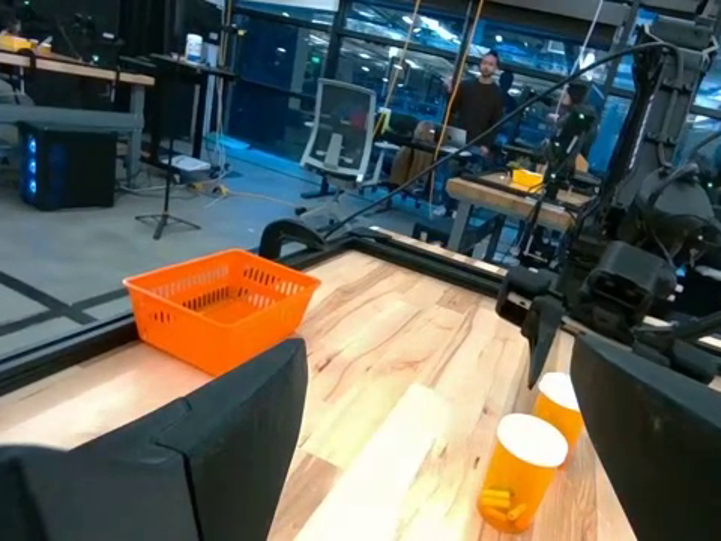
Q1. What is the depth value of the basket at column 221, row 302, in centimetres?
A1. about 50.7 centimetres

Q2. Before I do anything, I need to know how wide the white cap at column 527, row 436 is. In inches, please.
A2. about 1.8 inches

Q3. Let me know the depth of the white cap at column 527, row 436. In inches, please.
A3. about 12.4 inches

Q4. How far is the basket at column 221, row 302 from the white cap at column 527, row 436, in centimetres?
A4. about 34.0 centimetres

